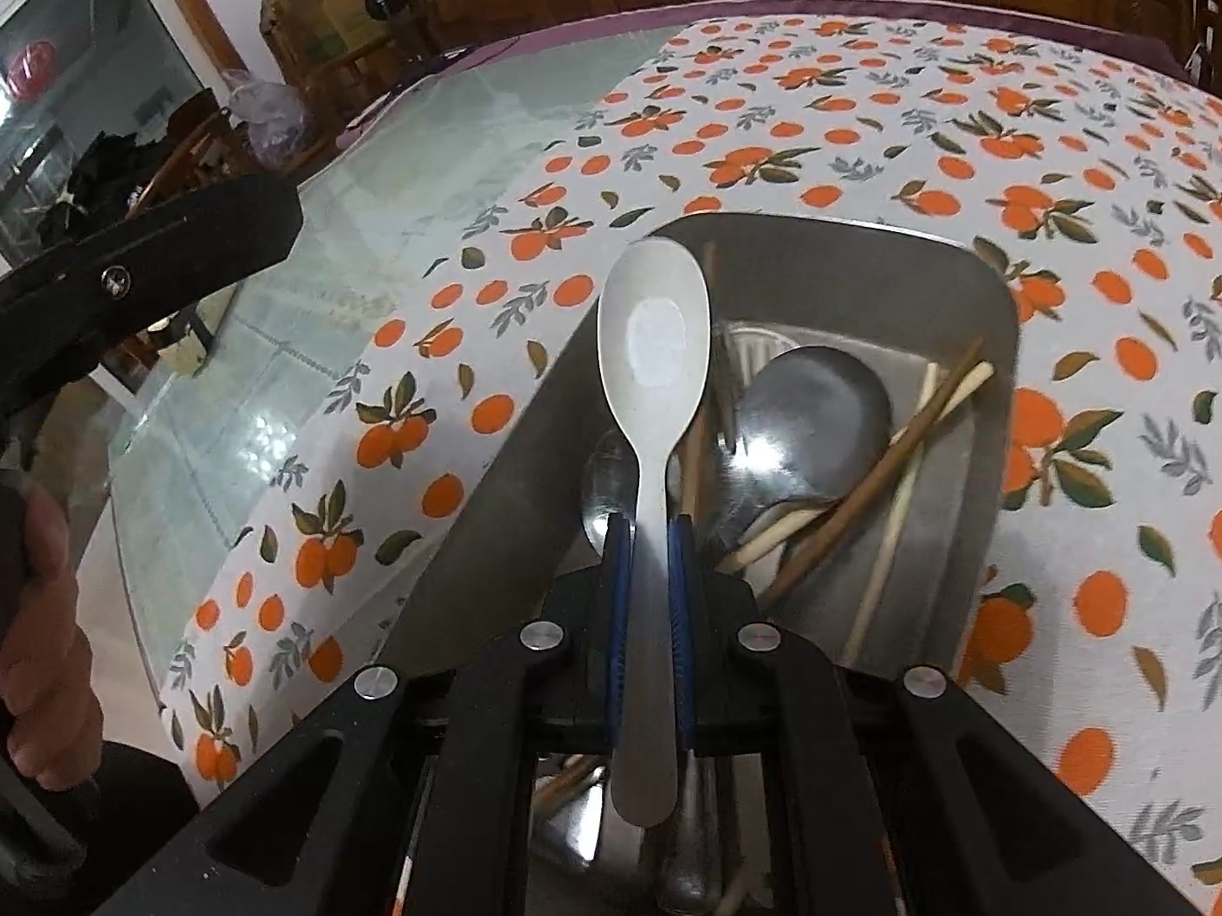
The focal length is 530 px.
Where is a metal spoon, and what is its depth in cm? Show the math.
Pixel: (817, 413)
Edge pixels: (750, 384), (812, 504)
Size in pixels = √((812 - 750)² + (504 - 384)²) = 135 px
Actual size ≈ 3.8 cm
Distance = focal length × actual size / size in pixels = 530 × 3.8 / 135 = 14.9 cm
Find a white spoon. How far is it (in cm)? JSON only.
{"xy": [653, 307], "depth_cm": 16.1}
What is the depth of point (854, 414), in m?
0.144
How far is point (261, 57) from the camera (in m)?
1.294
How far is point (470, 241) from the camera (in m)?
0.321
